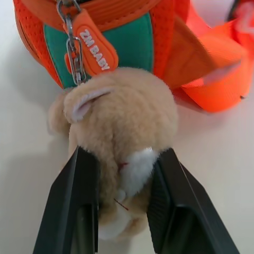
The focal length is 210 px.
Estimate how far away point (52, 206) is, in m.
0.062
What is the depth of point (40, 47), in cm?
11.5
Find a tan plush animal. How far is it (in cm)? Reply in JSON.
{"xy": [115, 132], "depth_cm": 7.2}
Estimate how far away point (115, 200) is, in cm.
7.4
